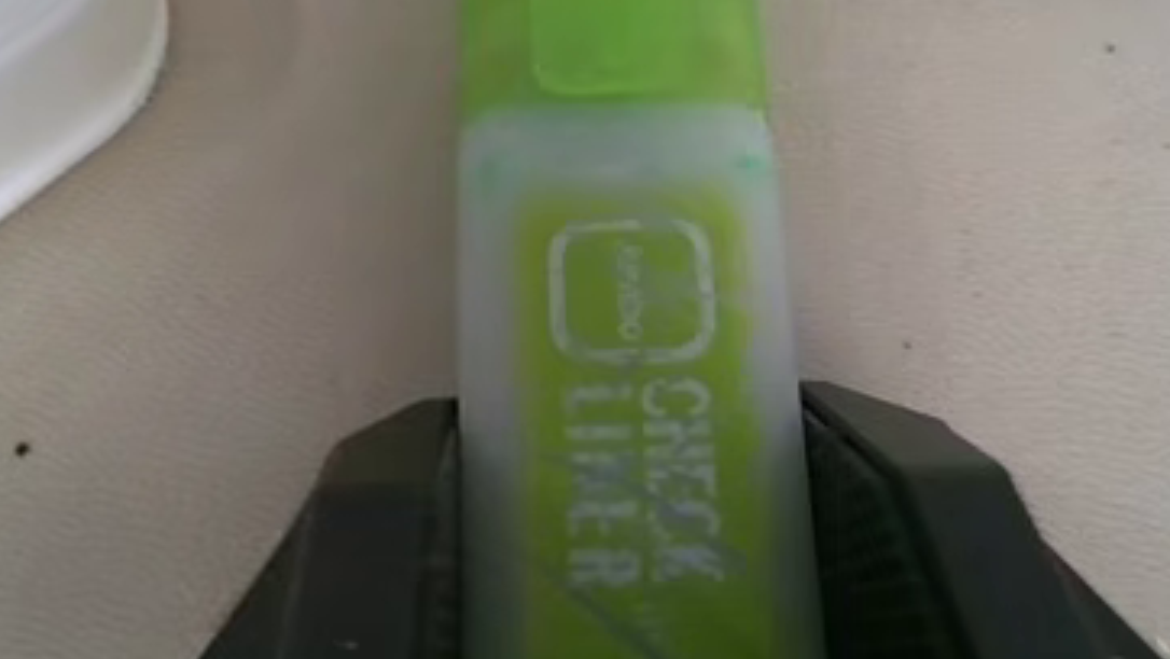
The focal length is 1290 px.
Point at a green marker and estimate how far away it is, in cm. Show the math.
Position in the image: (622, 424)
Endpoints: (467, 439), (803, 439)
Span in pixels = 803 - 467 = 336 px
Physical span: about 2.2 cm
Distance from the camera = focal length * physical span / span in pixels = 1290 * 2.2 / 336 = 8.4 cm
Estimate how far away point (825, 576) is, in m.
0.081
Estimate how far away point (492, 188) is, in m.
0.091
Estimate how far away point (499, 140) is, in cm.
9.2
